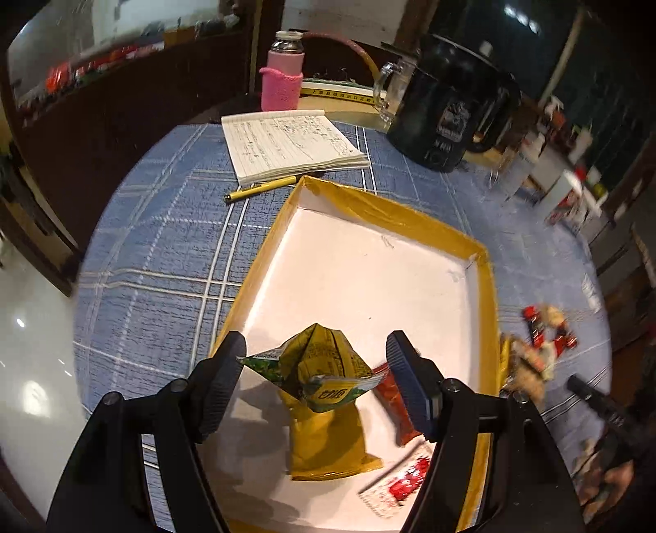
Prompt: Could you estimate how far the spot at (131, 348) is from the camera in m?
Response: 0.171

Prompt: Depth check: is the spot at (196, 203) in front of the spot at (232, 325) from the camera's point of view? Yes or no?
Response: no

Prompt: Work out how far the spot at (196, 203) is from the spot at (295, 72). In m, please.
Response: 0.346

Prompt: How far off is the spot at (295, 72) from whoever took this picture in m?
Response: 0.385

Prompt: Measured from the camera, is the spot at (166, 331) farther than the spot at (331, 58)? Yes or no?
Response: no

